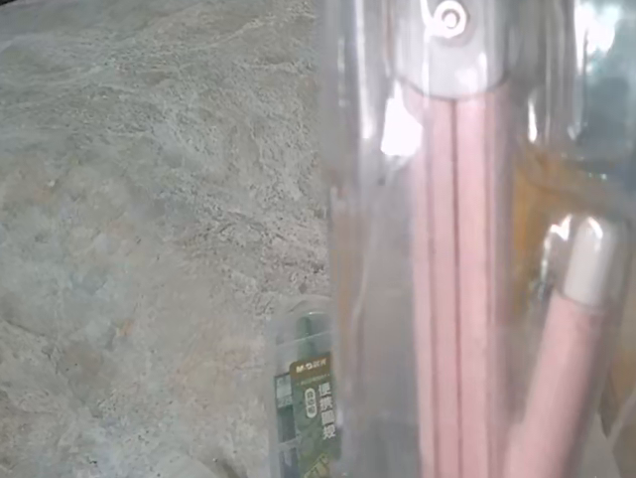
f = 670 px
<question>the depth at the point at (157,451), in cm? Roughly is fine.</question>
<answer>It's roughly 38 centimeters from the lens.</answer>
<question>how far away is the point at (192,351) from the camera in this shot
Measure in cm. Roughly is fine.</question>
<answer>That's 40 centimeters.</answer>
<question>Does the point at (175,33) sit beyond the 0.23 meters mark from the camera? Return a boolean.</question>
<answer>true</answer>
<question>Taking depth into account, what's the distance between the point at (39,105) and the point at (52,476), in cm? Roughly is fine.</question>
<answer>Approximately 25 centimeters.</answer>
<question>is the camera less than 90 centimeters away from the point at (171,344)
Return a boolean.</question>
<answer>true</answer>
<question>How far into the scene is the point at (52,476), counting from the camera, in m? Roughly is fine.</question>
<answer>About 0.39 meters from the camera.</answer>
